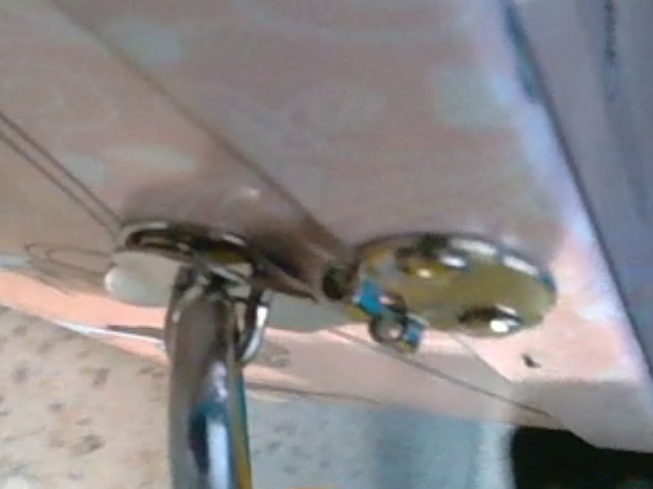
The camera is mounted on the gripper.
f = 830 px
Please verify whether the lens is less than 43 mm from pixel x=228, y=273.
no
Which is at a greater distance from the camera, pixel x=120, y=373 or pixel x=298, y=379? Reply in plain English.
In terms of distance to the camera, between pixel x=120, y=373 and pixel x=298, y=379 the larger belongs to pixel x=120, y=373.
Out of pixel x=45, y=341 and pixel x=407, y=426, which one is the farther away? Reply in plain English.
Between pixel x=45, y=341 and pixel x=407, y=426, the more distant from the lens is pixel x=407, y=426.
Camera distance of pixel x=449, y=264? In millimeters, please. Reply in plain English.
The camera's distance to pixel x=449, y=264 comes out to 61 mm.
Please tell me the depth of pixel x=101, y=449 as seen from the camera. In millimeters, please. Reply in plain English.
Seen from the camera, pixel x=101, y=449 lies at a depth of 148 mm.
